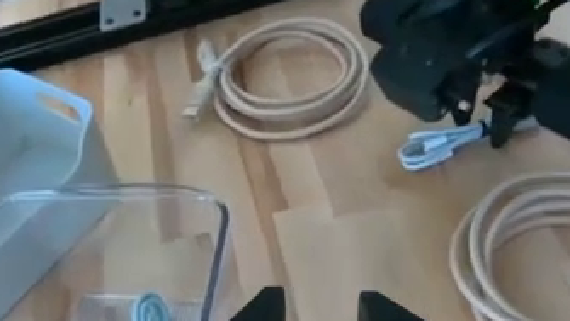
(1) camera to the spot at pixel <157, 4> distance pls
I need it in centimetres. Number only.
Solution: 60.4
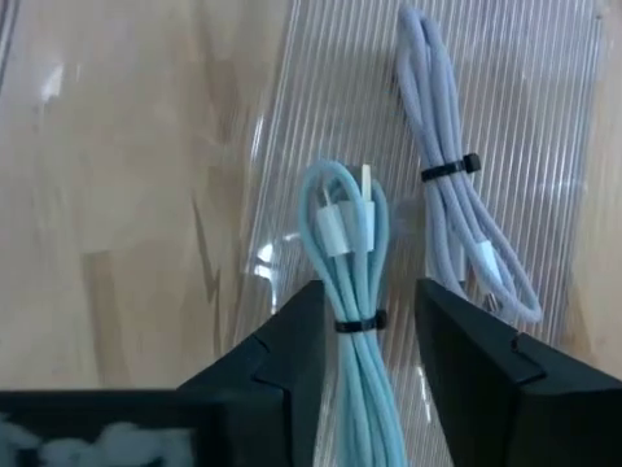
(2) camera to the spot at pixel <70, 88> distance pls
I need it in centimetres. Number only.
Solution: 14.9
